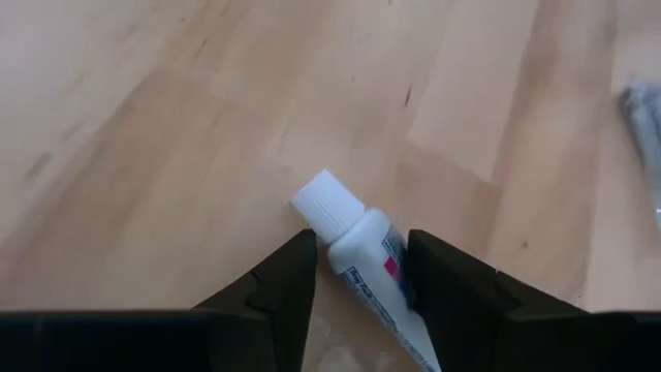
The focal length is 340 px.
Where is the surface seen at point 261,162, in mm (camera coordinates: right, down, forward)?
(-23, -9, 108)

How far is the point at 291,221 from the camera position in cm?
10.6

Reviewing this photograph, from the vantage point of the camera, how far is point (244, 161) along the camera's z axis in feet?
0.351

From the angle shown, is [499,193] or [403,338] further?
[499,193]

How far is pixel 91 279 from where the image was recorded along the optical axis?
0.090 m

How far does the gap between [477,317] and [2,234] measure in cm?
11.8

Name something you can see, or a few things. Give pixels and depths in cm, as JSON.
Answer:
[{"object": "tube", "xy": [365, 259], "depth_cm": 9.1}, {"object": "worktop", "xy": [155, 123], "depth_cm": 10.3}]

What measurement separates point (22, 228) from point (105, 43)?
0.060m

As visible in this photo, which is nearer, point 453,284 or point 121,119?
point 453,284

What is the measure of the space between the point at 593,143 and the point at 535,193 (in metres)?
0.043

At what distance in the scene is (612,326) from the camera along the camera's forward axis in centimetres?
3.6

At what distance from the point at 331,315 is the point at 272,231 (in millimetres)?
31

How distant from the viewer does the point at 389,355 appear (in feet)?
0.340

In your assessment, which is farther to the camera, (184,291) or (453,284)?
(184,291)

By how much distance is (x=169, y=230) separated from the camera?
0.097m

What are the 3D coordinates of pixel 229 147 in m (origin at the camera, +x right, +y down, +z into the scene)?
(-0.033, -0.013, 0.107)

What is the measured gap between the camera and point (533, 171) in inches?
5.28

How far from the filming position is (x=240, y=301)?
6.3 centimetres
